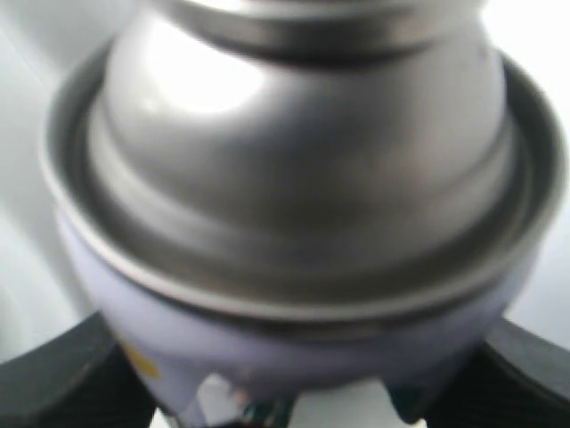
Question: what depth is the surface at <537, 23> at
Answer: Roughly 16.8 centimetres

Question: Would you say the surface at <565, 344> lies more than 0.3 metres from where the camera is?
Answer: No

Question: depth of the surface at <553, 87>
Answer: Roughly 16.5 centimetres

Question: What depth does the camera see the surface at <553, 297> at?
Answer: Roughly 17.3 centimetres

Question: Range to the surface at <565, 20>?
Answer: Roughly 16.0 centimetres

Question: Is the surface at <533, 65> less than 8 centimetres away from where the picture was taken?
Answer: No

